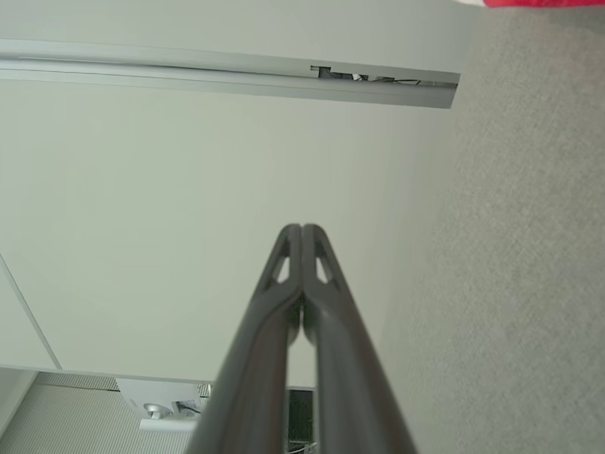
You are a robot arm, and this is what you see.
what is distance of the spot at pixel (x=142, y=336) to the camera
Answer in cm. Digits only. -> 109.0
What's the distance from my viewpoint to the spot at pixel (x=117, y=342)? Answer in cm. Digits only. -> 110.8
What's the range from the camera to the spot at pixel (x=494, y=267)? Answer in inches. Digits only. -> 9.7
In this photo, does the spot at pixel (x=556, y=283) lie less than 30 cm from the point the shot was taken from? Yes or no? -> Yes.
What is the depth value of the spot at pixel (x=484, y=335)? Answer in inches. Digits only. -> 10.0
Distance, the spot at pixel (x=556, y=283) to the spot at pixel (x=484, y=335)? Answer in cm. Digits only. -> 8.0
